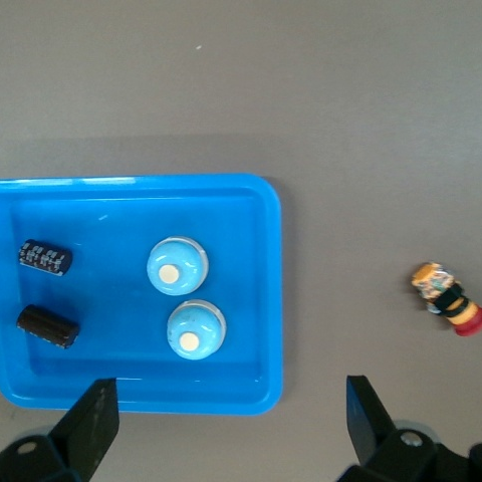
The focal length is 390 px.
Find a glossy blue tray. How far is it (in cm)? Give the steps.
Location: (108, 220)
Edge pixels: (125, 176), (128, 409)
Size in pixels = √((128 - 125)² + (409 - 176)²) = 233 px
Real size ≈ 26.1 cm
Distance = focal length · real size / size in pixels = 390 · 26.1 / 233 = 43.7 cm
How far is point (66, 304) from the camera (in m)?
0.454
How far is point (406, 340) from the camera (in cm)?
43.0
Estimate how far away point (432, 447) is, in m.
0.101
